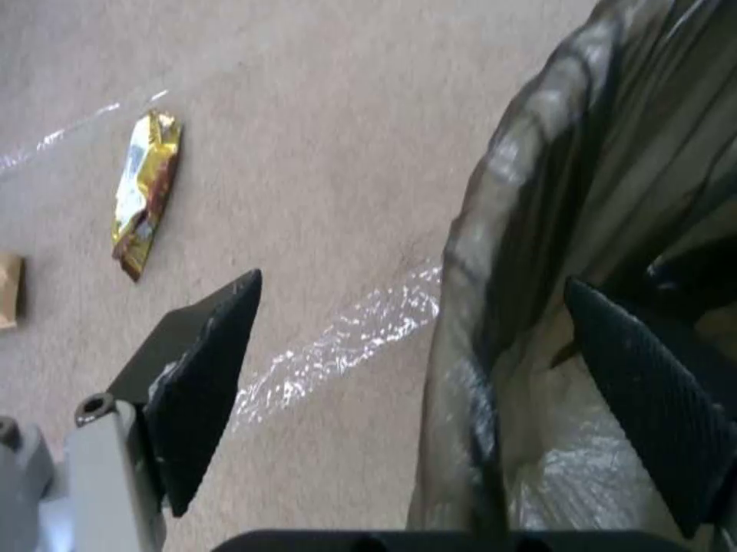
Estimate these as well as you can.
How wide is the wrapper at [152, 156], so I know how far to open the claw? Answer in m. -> 0.061 metres
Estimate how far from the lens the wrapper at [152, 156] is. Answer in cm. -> 47.1 centimetres
